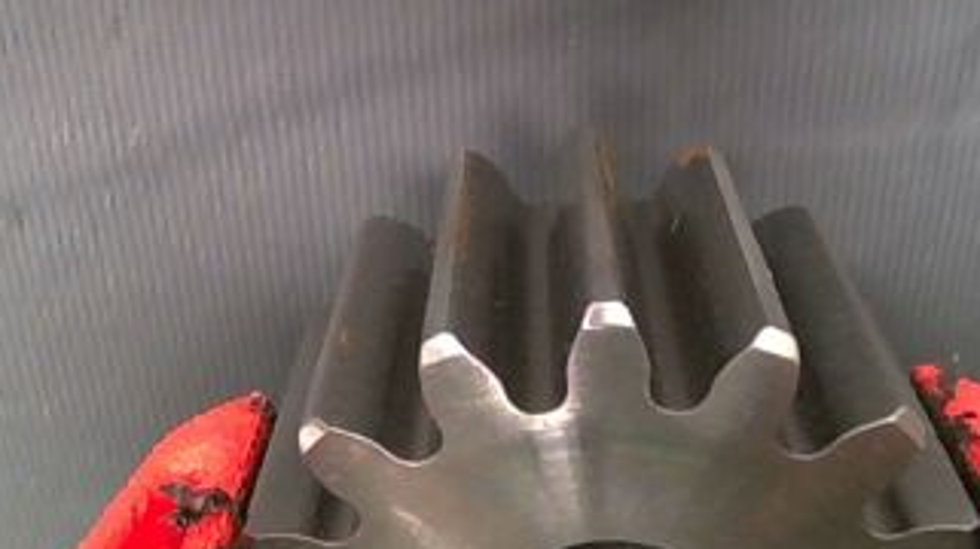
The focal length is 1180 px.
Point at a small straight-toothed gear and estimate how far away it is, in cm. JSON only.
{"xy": [581, 425], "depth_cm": 7.1}
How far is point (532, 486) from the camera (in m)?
0.073
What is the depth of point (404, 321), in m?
0.085
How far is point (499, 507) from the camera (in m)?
0.073
